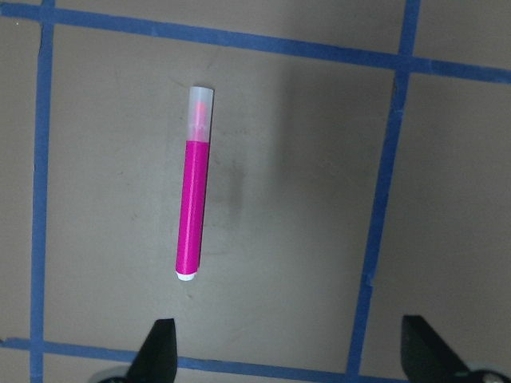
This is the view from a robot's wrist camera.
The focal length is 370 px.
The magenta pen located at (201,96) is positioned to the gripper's left.
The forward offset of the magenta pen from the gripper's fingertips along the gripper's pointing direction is 10.1 centimetres.
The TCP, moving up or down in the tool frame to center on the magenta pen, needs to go 11.2 centimetres up.
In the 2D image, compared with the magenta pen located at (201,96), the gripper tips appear lower.
